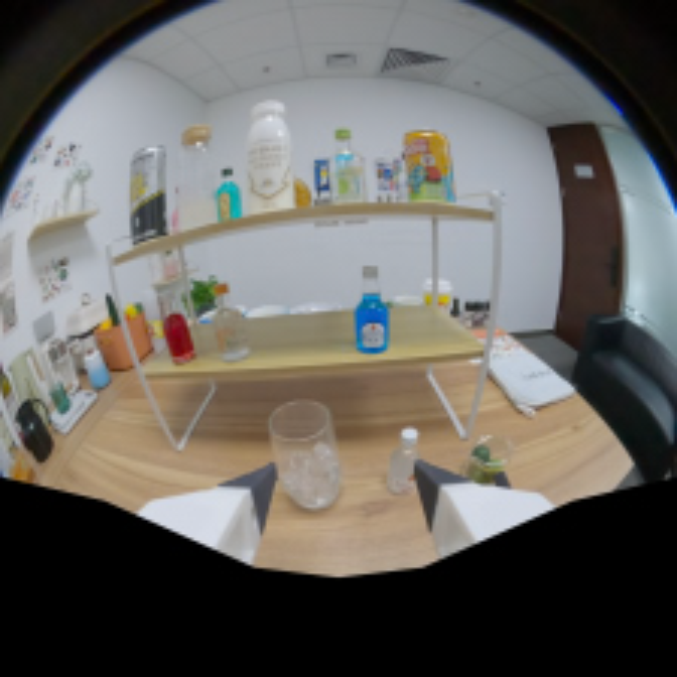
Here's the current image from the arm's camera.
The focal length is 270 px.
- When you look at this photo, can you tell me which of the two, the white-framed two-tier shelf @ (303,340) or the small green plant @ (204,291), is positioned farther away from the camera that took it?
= small green plant
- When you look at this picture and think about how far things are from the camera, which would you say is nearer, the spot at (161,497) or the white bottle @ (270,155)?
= white bottle @ (270,155)
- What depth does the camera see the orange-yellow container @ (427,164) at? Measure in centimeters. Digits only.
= 22.3
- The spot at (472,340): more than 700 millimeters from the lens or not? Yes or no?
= no
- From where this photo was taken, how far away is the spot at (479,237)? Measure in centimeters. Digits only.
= 195.6
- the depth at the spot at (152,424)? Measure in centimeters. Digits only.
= 42.2
